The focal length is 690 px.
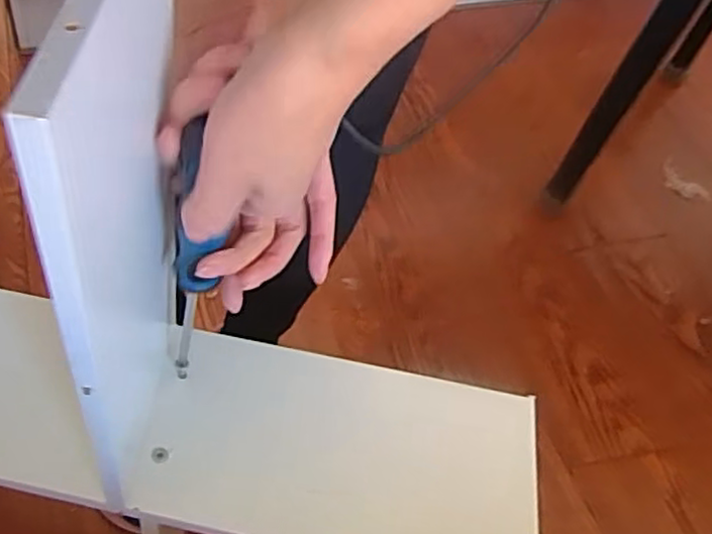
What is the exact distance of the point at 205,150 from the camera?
0.283 metres

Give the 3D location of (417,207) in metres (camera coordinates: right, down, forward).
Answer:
(0.073, -0.078, 1.052)

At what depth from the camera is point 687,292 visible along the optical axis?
1.028 metres

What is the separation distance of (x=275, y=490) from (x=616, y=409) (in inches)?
22.88

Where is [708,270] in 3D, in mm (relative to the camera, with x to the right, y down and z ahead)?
(451, 17, 1080)

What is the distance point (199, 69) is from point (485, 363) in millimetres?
671

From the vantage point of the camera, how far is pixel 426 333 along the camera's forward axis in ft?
2.982

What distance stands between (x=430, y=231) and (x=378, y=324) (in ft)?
0.635

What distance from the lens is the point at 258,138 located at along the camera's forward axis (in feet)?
0.881

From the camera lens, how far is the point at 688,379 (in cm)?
92.8

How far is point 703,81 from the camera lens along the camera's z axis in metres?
1.322

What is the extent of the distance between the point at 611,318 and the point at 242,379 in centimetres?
63.9

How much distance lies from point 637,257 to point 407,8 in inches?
34.52

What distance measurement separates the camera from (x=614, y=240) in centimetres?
106.2

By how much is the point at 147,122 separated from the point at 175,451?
0.222 m

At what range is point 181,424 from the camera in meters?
0.442

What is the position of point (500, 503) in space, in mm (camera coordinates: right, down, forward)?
(88, 154, 461)

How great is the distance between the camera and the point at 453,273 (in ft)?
3.259
